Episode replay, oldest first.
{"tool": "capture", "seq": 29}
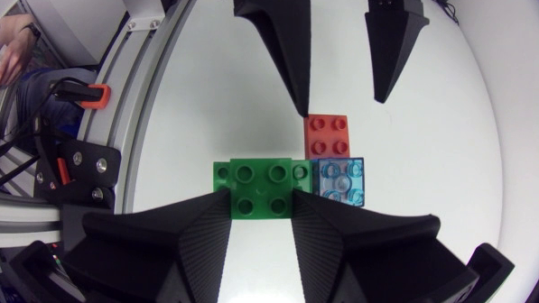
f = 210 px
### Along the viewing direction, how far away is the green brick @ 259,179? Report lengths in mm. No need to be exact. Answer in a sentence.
The estimated depth of the green brick @ 259,179 from the camera is 103 mm.

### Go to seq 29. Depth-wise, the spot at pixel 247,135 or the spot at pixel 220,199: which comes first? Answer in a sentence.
Checking the spot at pixel 247,135 against the spot at pixel 220,199, the one with less depth is the spot at pixel 220,199.

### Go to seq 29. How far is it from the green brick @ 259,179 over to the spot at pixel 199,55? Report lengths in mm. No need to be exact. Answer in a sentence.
The vector from the green brick @ 259,179 to the spot at pixel 199,55 has a length of 213 mm.

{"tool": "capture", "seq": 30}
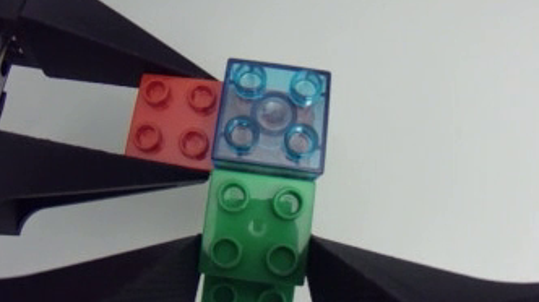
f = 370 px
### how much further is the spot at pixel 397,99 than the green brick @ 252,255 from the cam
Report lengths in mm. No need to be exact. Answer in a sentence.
The distance from the camera to the spot at pixel 397,99 exceeds that to the green brick @ 252,255 by 185 mm.

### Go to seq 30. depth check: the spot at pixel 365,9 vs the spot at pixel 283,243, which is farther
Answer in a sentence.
Of the spot at pixel 365,9 and the spot at pixel 283,243, the camera is farther from the spot at pixel 365,9.

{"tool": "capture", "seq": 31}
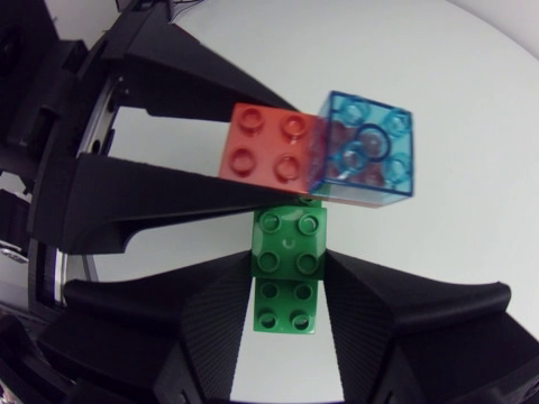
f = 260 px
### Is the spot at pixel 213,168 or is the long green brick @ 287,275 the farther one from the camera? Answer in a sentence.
Between the spot at pixel 213,168 and the long green brick @ 287,275, the object deeper in the scene is the spot at pixel 213,168.

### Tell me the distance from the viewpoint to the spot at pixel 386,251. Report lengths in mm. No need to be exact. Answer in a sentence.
The camera is separated from the spot at pixel 386,251 by 220 mm.

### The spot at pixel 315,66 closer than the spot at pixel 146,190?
No

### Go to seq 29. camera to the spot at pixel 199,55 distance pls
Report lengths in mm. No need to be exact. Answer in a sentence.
The image puts the spot at pixel 199,55 at a depth of 238 mm.

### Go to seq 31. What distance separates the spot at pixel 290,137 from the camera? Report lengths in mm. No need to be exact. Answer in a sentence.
By my estimate, the spot at pixel 290,137 is 88 mm from the camera.

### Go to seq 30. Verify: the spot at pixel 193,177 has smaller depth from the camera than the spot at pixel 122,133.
Yes

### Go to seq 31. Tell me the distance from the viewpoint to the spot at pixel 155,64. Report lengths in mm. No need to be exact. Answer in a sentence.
The image puts the spot at pixel 155,64 at a depth of 76 mm.

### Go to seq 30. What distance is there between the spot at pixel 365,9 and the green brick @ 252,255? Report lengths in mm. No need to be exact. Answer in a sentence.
Measured point to point, the spot at pixel 365,9 and the green brick @ 252,255 are 301 mm apart.

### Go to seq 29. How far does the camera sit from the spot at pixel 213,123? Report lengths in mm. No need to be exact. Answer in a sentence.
The spot at pixel 213,123 has a depth from the camera of 222 mm.

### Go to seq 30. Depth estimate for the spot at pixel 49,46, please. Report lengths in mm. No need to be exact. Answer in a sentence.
Along the camera's viewing axis, the spot at pixel 49,46 is 112 mm out.

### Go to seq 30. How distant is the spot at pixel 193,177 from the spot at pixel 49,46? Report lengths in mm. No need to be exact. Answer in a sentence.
The spot at pixel 193,177 lies at a distance from the spot at pixel 49,46 of about 72 mm.

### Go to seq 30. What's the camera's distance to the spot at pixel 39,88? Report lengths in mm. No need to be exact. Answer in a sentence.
The camera is separated from the spot at pixel 39,88 by 377 mm.

